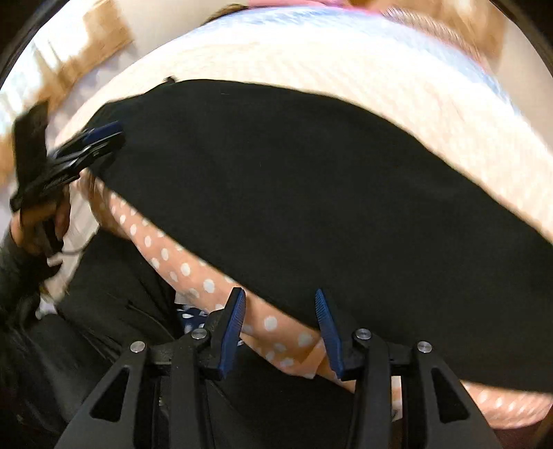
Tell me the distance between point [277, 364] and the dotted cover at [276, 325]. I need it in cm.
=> ~3.0 centimetres
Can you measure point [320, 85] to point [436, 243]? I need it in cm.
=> ~18.1 centimetres
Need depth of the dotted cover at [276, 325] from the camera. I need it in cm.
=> ~11.6 centimetres
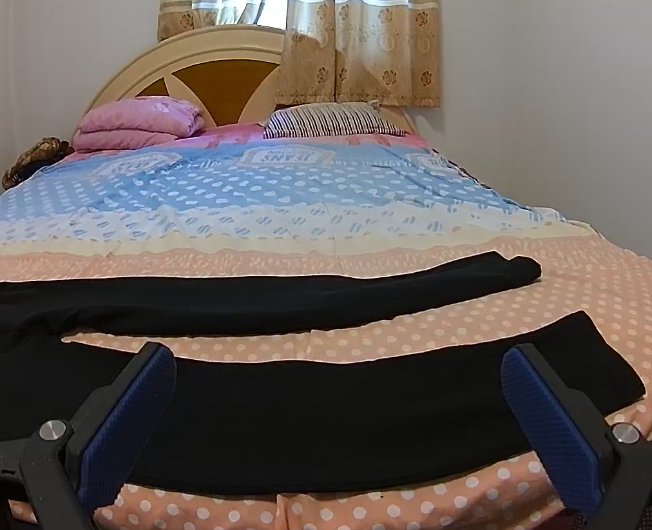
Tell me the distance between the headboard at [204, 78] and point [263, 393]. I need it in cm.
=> ~192.2 centimetres
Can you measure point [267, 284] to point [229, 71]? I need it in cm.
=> ~170.1 centimetres
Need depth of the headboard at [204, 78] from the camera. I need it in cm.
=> ~182.2 centimetres
